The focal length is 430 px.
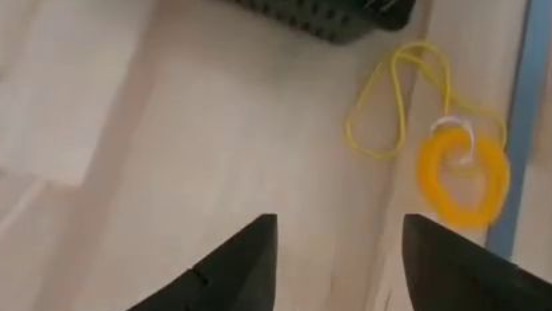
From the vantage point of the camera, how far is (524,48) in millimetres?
242

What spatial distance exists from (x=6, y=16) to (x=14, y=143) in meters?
0.059

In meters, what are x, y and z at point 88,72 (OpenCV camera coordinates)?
(-0.085, -0.038, 0.203)

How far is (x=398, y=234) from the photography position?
8.36 inches

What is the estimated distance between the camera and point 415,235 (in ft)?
0.310

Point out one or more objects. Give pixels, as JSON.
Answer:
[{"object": "yellow band", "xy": [458, 167]}]

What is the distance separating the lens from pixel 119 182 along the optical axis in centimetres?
19.6

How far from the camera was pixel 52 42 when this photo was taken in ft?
0.667

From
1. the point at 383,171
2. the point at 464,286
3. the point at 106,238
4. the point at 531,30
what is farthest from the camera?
the point at 531,30

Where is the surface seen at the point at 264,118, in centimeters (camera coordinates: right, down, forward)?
(-0.5, -1.8, 21.3)

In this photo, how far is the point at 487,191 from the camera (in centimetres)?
22.4

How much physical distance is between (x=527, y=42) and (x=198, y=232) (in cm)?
21.4

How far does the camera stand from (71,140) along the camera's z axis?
19.7 centimetres

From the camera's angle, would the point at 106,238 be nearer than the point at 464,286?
No

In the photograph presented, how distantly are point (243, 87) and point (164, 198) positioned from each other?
6.4 cm

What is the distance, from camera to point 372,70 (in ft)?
0.745

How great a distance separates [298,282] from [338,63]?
112mm

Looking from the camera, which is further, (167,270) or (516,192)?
(516,192)
